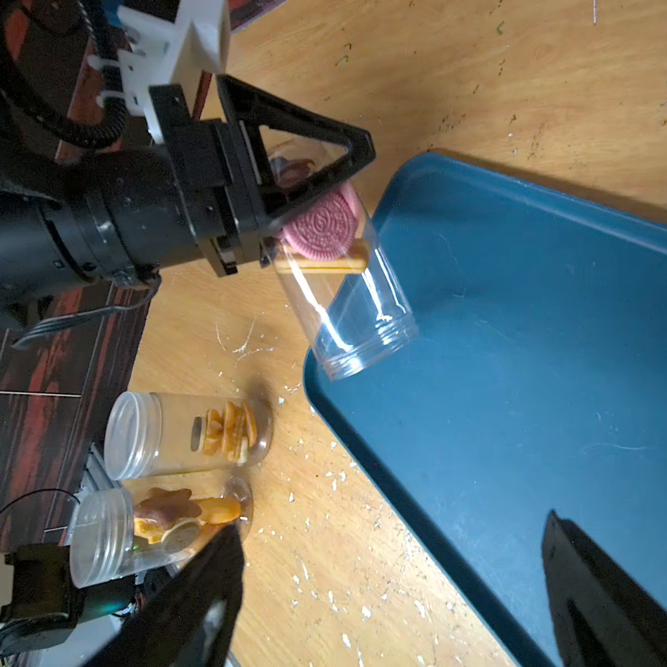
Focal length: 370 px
Which way — left or right — should the gripper slide to line up with the upended jar at [172, 434]?
Left.

Would the blue tray at [643, 381] need to move right or left in this photo to end up aligned with the gripper?
Left.

What depth direction, closer to the camera or farther from it, takes the blue tray at [643, 381] to the upended jar at [172, 434]?
Farther.

